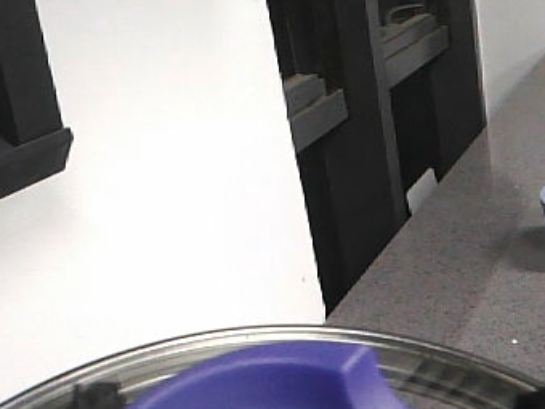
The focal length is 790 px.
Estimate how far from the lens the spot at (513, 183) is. 1.216 meters.
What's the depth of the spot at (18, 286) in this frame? 0.500 meters.
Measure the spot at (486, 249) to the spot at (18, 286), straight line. 0.649 meters.
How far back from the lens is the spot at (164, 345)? 0.217 meters.
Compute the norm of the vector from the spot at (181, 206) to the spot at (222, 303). 0.106 meters.
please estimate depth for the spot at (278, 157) 0.794 meters.
